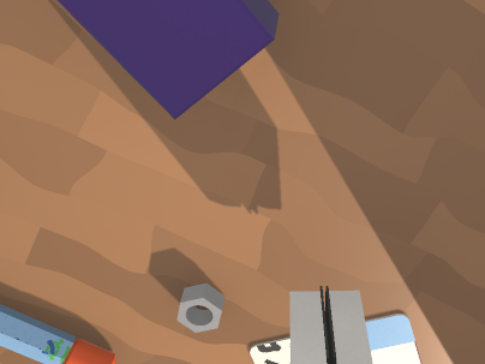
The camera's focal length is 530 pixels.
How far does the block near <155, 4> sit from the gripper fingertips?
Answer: The fingertips are 0.094m from the block near <155, 4>.
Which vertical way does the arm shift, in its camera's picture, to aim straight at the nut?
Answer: Direction: down.
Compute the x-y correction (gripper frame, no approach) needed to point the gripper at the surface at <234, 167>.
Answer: 0.024m left and 0.037m up in the end effector's frame.
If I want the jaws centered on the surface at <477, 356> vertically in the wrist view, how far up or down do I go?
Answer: Moving 0.034m down aligns it.
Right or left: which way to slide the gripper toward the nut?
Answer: Pretty sure it's left.
